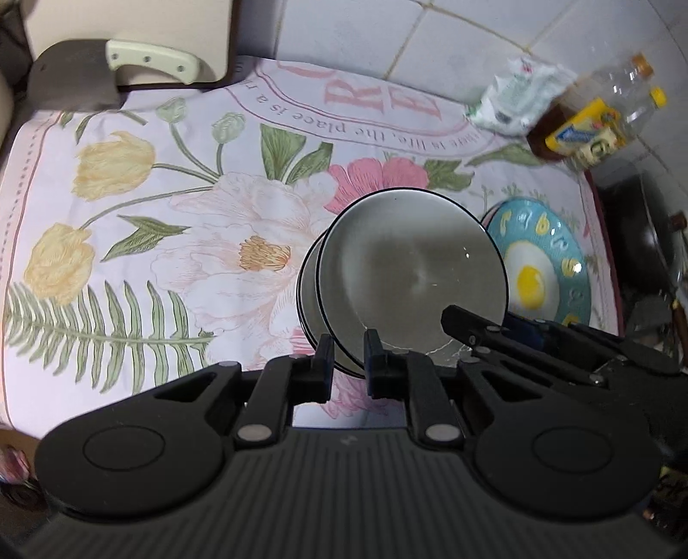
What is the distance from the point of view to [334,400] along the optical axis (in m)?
0.258

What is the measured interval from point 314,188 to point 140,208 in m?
0.169

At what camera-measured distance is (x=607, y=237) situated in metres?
0.451

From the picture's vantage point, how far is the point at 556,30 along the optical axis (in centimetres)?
24.9

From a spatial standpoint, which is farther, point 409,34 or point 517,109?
point 517,109

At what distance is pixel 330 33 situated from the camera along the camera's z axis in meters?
0.304

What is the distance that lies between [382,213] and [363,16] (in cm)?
25.7

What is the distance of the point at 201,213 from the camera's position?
0.868ft

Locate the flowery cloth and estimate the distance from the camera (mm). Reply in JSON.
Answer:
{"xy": [142, 223], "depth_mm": 247}

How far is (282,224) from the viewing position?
28.5cm

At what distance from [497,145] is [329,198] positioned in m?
0.273

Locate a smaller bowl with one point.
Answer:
(307, 296)

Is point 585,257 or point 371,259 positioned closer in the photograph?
point 371,259

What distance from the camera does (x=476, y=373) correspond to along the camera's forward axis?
0.279 ft

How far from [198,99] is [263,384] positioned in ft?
1.063

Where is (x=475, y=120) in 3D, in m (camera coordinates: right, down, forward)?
(0.181, -0.202, 0.394)

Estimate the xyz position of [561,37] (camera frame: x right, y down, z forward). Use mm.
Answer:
(272, -287, 257)

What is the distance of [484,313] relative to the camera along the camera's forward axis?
0.184m

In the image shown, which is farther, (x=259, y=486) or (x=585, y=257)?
(x=585, y=257)
